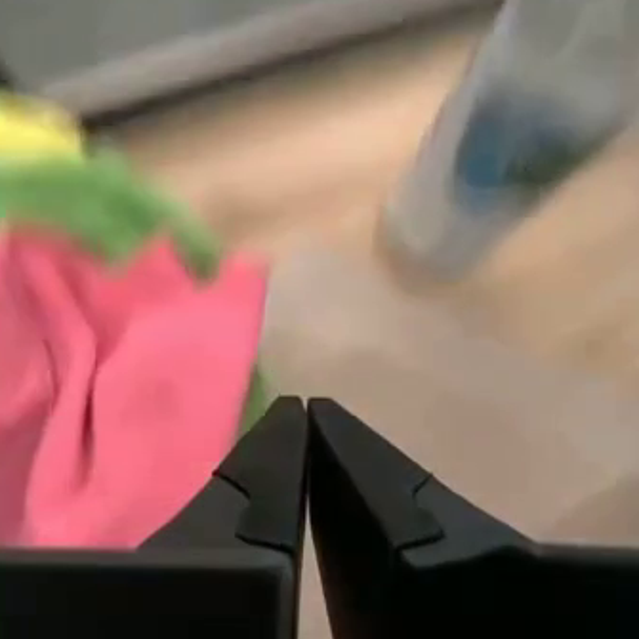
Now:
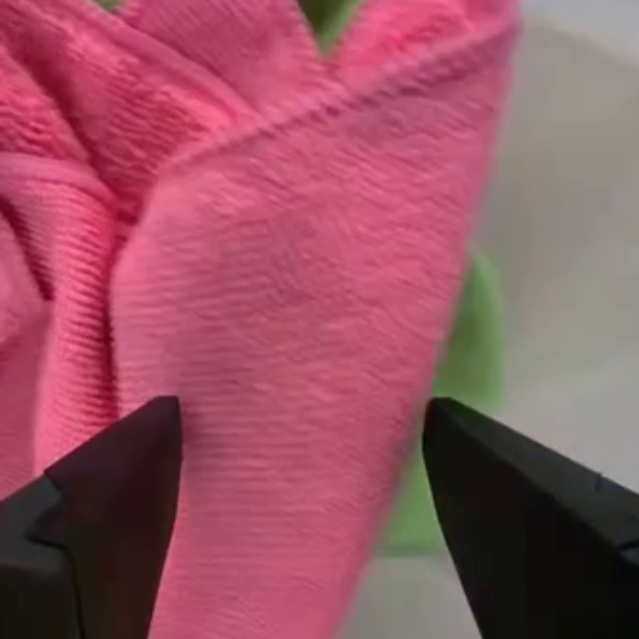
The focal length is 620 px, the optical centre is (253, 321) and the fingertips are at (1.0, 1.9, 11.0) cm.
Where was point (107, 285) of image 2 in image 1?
[92, 380]
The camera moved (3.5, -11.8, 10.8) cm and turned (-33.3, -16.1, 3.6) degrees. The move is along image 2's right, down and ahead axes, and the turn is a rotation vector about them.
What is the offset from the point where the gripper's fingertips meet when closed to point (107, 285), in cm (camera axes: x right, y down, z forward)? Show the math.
In image 1: (92, 380)
Lens distortion: small
Without the rotation = (92, 380) rotated by (33.3, 16.1, -3.6) degrees = (258, 1)
Shift in y = 1 - 285 = -284 px
Pixels from centre = 1 - 321 = -320 px
Depth = (focal length · move down - pixels from centre · move ahead) / shift = (620 · (-11.8) - (-320) · 10.8) / (-284) = (-7316 - (-3456)) / (-284) = -3860 / (-284) = 13.6 cm
Right of the camera = (x - centre x) · depth / focal length = (107 - 253) · 13.6 / 620 = -3.2 cm
Down from the camera = (y - centre y) · depth / focal length = (285 - 321) · 13.6 / 620 = -0.8 cm
Offset = (right, down, depth) - fingertips = (-3.2, -0.8, 13.6) - (1.0, 1.9, 11.0) = (-4.2, -2.7, 2.6) cm
Between the fingers? no
